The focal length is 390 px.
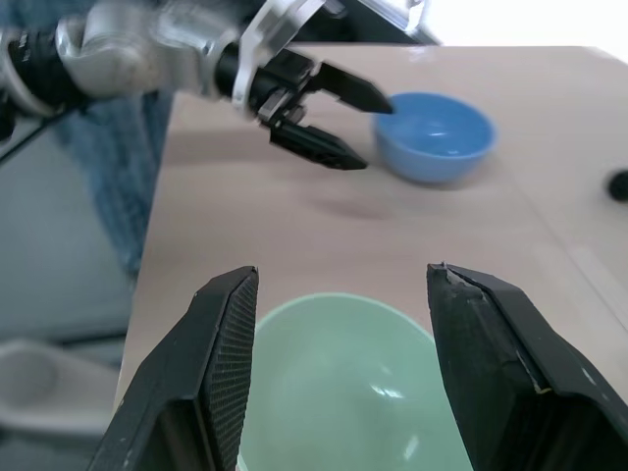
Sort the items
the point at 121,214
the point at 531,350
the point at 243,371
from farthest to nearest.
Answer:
the point at 121,214 > the point at 243,371 > the point at 531,350

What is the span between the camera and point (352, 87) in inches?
14.01

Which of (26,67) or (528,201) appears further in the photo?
(528,201)

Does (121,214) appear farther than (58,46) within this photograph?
Yes

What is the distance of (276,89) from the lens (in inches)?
12.53

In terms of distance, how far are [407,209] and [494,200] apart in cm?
9.8

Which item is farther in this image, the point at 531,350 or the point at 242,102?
the point at 242,102

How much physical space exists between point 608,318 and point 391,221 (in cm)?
19.3

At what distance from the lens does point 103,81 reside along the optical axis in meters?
0.311

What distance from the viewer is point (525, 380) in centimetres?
5.9

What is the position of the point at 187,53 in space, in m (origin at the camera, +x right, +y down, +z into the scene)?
(-0.097, -0.146, 0.309)

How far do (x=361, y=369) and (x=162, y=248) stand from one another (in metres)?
0.196

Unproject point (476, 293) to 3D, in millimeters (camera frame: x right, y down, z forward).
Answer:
(33, 12, 76)

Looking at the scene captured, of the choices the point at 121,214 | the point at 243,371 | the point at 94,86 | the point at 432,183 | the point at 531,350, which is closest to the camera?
the point at 531,350

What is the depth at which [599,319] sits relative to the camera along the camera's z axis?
0.310m

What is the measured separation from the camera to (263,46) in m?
0.305

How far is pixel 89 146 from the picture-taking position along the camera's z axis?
808mm

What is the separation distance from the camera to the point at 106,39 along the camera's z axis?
0.291 metres

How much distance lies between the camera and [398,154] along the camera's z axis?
0.389 metres

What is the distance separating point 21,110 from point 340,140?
10.53 inches

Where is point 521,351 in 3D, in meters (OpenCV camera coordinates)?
(0.034, 0.019, 0.062)

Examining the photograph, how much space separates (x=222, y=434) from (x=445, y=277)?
0.059 meters

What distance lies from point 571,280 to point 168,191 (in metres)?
0.382
